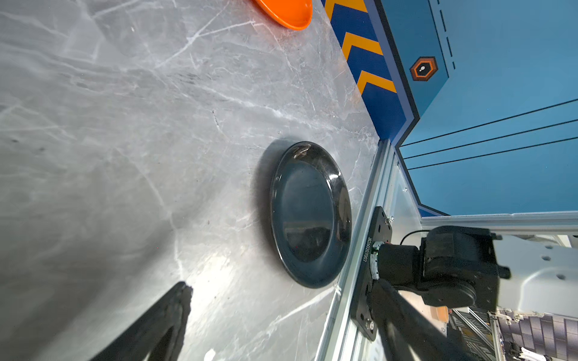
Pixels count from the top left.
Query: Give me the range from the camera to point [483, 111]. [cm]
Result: 40.8 cm
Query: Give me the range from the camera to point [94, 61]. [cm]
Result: 12.5 cm
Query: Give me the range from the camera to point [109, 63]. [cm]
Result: 13.0 cm
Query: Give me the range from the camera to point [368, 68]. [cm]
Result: 45.5 cm
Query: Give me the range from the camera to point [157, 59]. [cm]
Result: 15.1 cm
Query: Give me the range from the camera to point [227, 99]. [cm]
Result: 19.0 cm
